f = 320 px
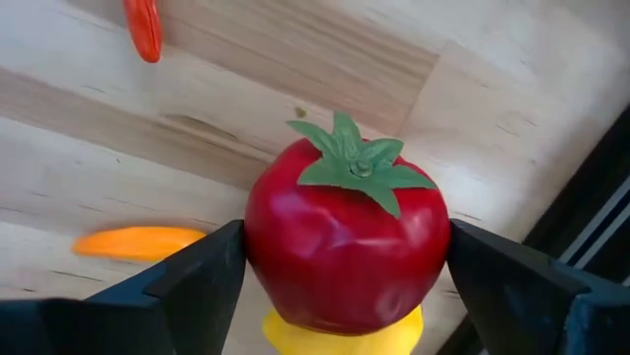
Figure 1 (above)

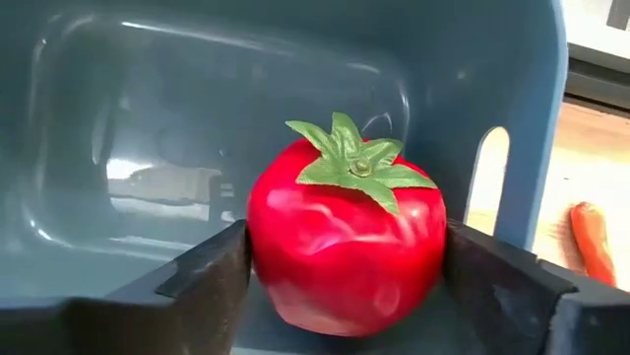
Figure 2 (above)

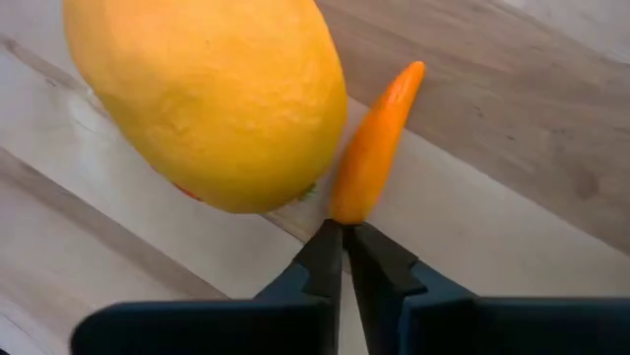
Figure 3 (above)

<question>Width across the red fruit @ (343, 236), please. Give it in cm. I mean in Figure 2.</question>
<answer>6.3 centimeters</answer>
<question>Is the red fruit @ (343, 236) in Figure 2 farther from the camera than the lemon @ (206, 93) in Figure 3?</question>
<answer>yep</answer>
